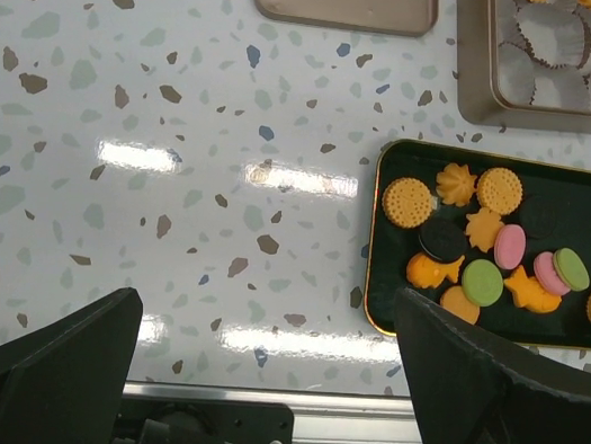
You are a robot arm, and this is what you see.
Question: To move the orange cookie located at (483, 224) toward the frame edge it is already nearest, should the wrist yaw right or left?
Answer: Left

Question: Shifting the gripper to the camera's left: is that moving closer to the orange cookie?
Answer: No

Question: To slide the dark round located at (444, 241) toward the centre of the photo, which side of it should I push, right or left?
Answer: Right

Question: Suppose the image is cut down the middle and the two halves trade places. Would the dark round then sit in the right-hand half?
Answer: No

